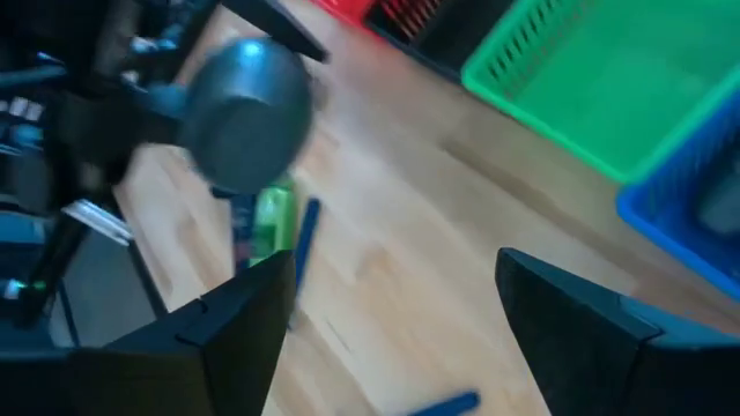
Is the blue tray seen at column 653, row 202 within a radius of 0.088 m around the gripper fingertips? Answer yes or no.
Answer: No
